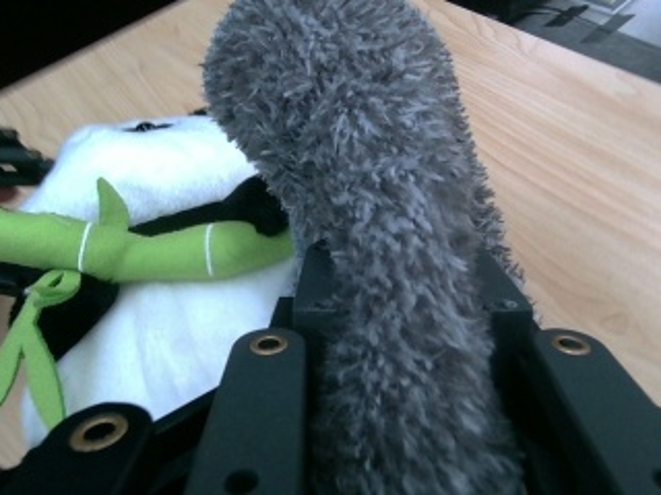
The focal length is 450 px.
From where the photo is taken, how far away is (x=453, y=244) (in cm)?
7.9

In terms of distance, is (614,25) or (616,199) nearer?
(616,199)

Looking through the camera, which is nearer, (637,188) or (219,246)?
(219,246)

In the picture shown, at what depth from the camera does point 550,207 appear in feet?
0.879

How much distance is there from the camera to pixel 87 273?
0.493ft

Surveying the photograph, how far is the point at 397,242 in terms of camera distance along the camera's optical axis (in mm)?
77

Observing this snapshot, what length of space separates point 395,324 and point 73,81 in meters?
0.467

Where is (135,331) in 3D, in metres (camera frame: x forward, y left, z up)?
(0.150, 0.063, -0.027)

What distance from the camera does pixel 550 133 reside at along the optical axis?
0.301 metres

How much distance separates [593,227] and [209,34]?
1.259ft

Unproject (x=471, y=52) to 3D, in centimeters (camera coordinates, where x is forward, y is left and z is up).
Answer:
(36.5, -11.8, 16.2)

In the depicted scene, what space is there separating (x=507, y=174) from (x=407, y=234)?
23.8 cm

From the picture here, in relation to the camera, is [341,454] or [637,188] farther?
[637,188]

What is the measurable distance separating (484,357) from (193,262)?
4.11 inches

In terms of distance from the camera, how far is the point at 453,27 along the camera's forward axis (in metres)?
0.388

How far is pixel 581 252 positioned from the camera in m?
0.247

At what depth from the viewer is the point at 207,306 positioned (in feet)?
0.487
